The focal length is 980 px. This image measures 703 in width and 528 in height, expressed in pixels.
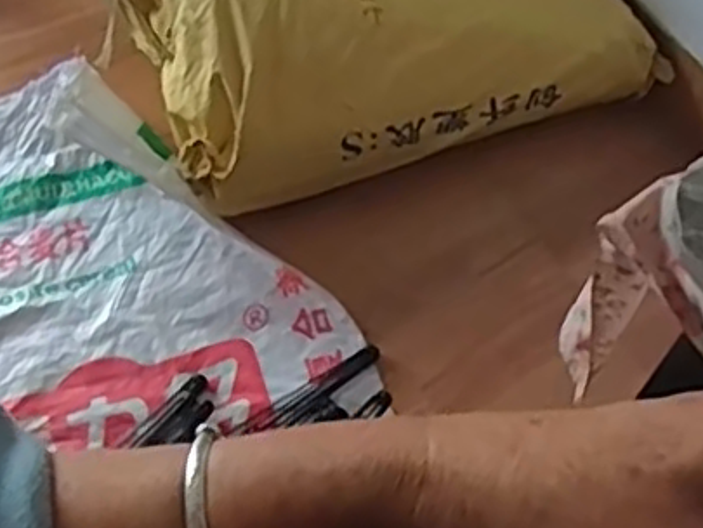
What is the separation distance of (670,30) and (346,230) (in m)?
0.50

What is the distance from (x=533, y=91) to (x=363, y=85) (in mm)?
238

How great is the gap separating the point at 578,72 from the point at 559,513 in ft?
3.73

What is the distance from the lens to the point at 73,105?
118.4cm

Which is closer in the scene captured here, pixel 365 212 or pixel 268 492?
pixel 268 492

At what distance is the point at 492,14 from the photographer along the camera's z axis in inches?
49.74

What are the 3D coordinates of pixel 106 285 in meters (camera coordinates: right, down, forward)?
(-0.311, 0.027, 1.259)

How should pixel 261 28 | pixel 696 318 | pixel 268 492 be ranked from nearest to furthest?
pixel 268 492 → pixel 696 318 → pixel 261 28

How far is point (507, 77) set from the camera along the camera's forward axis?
1.26 meters

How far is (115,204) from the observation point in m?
1.33

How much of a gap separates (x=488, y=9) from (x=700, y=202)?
92.4 centimetres

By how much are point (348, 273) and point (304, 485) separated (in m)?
1.04

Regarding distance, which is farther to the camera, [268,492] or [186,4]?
[186,4]

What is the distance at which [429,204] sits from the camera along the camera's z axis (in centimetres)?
129.1

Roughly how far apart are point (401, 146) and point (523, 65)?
7.57 inches

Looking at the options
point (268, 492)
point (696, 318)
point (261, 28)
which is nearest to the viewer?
point (268, 492)

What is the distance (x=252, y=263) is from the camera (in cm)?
127.7

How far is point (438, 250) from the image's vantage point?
1287 mm

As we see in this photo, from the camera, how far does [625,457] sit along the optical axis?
222 mm

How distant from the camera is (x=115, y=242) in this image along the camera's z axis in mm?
1291

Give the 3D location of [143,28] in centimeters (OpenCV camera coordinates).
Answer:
(-27.8, -31.4, 131.3)

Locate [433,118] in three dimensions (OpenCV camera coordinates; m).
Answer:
(0.104, -0.186, 1.251)
